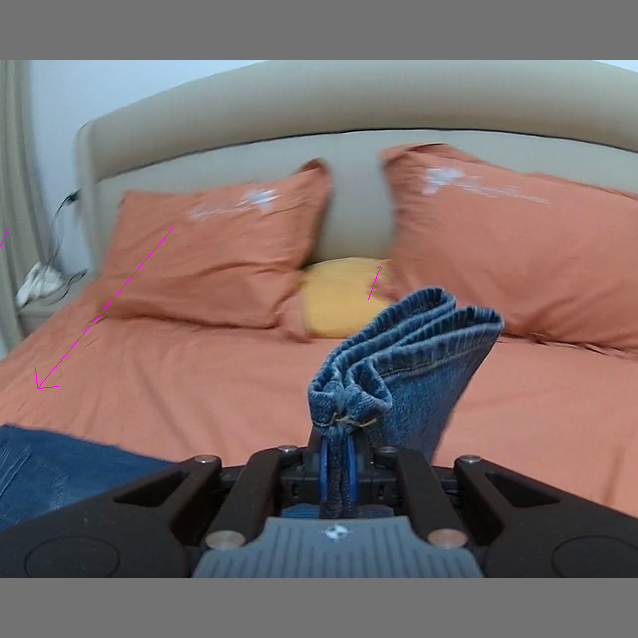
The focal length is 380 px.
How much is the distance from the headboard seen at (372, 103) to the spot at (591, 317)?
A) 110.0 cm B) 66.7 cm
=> B
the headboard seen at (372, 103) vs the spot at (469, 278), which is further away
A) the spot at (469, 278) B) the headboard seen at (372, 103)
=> B
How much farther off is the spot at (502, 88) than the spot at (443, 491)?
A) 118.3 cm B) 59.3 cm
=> B
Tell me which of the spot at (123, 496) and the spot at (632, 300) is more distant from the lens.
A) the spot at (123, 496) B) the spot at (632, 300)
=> B
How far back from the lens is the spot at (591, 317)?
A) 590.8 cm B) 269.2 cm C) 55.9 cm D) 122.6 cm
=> C
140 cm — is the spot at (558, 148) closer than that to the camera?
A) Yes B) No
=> A
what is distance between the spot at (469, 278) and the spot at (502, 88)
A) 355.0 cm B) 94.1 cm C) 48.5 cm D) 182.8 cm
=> C
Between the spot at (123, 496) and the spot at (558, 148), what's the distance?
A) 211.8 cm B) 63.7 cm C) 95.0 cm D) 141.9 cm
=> C
